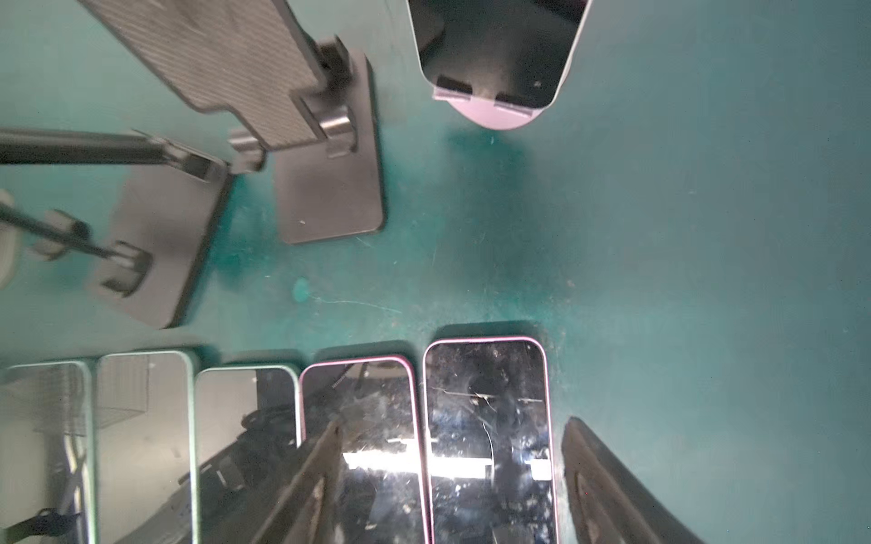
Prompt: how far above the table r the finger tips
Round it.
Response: 9 cm.

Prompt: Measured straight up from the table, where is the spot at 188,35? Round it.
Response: 9 cm.

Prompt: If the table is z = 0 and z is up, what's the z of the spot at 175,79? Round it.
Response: 8 cm.

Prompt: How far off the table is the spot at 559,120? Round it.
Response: 0 cm.

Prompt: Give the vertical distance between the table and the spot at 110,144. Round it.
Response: 5 cm.

